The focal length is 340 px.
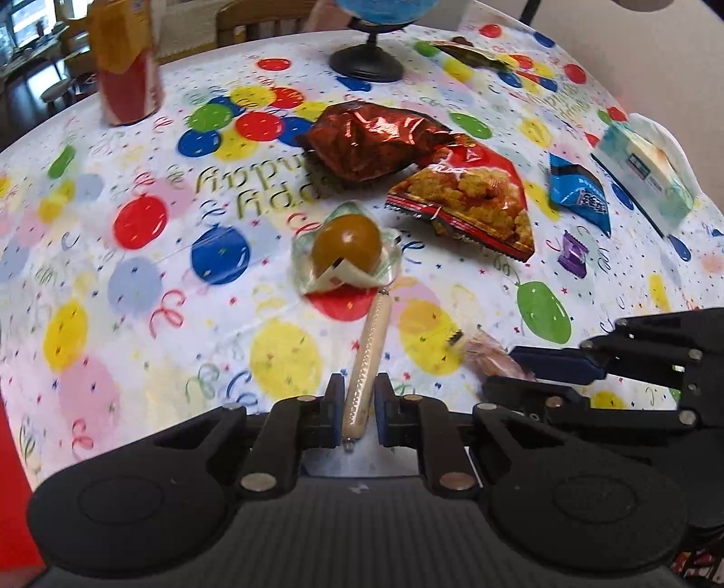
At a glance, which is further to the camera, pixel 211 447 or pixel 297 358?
pixel 297 358

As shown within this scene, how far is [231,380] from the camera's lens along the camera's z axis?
0.162 meters

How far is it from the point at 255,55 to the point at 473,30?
438 mm

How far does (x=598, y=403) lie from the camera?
18.9 cm

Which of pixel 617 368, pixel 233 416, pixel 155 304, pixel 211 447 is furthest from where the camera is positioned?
pixel 155 304

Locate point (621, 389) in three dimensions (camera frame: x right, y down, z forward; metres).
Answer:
(0.203, 0.068, 0.197)

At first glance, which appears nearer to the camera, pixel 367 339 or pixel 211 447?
pixel 211 447

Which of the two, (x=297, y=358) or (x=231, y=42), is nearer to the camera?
(x=297, y=358)

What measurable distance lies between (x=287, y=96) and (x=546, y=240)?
0.284m

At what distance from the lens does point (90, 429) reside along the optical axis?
0.131 meters

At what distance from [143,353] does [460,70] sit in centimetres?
47.9

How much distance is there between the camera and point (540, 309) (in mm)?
216

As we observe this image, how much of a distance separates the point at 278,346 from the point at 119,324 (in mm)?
98

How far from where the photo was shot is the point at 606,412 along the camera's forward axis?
0.101 m

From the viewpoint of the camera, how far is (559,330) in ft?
0.687

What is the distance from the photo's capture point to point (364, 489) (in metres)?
0.056

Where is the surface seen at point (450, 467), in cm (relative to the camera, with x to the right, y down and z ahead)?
(1.9, 3.5, 6.3)

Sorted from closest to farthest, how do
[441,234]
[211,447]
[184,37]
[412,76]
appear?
[211,447] < [441,234] < [412,76] < [184,37]

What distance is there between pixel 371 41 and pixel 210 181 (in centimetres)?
28.1

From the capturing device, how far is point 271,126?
26.6 centimetres

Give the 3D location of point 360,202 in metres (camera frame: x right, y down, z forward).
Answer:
(0.002, -0.070, 0.233)

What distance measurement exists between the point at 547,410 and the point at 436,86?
15.73 inches

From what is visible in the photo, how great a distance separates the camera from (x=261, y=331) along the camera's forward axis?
177mm
